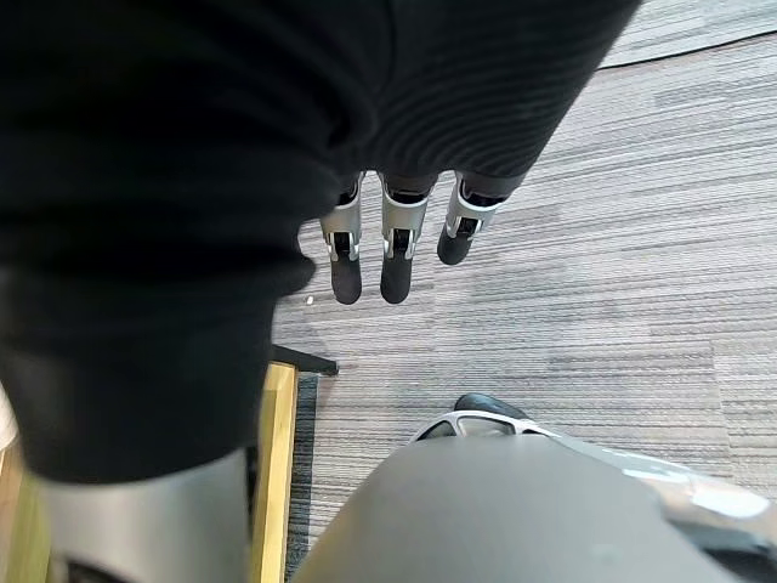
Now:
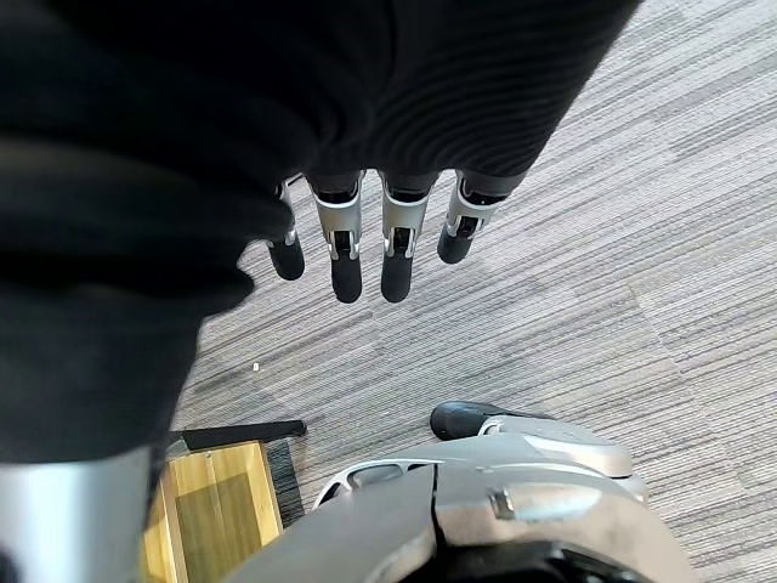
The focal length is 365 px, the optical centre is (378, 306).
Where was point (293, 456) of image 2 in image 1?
[318, 391]
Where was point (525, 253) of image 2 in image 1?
[610, 275]
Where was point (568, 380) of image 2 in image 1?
[609, 414]
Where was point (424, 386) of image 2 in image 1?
[460, 371]
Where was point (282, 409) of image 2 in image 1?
[321, 347]
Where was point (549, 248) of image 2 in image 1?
[638, 278]
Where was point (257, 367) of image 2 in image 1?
[311, 301]
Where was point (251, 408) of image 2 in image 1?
[295, 337]
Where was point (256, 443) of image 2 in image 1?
[292, 369]
